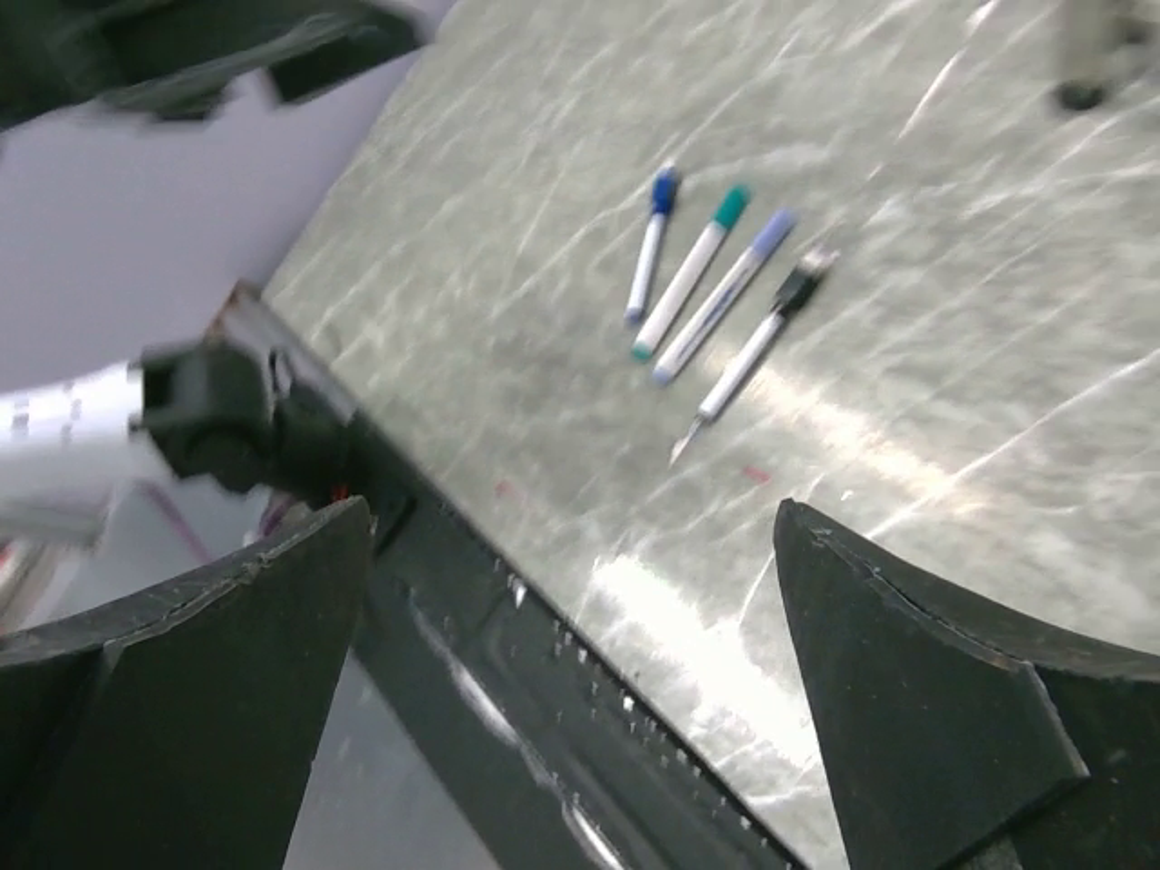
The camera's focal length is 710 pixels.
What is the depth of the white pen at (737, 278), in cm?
41.1
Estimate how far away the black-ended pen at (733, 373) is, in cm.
40.0
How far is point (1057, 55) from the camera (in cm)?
36.6
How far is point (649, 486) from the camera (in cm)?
41.1
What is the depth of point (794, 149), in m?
0.433
